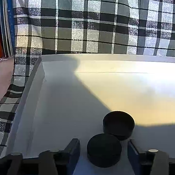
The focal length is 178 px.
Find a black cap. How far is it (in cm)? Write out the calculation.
Position in the image: (118, 125)
Opposite edges: (104, 117), (132, 131)
Size in pixels = √((132 − 104)² + (131 − 117)²) = 31 px
Physical size ≈ 3.4 cm
Depth = focal length × physical size / size in pixels = 178 × 3.4 / 31 = 19.5 cm
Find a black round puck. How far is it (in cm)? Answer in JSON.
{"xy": [103, 150], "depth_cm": 16.5}
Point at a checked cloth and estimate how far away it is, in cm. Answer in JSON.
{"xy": [117, 2], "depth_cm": 22.7}
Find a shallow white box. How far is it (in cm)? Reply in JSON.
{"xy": [29, 102], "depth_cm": 18.7}
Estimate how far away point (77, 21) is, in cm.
23.6
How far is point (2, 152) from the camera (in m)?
0.158
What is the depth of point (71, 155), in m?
0.101
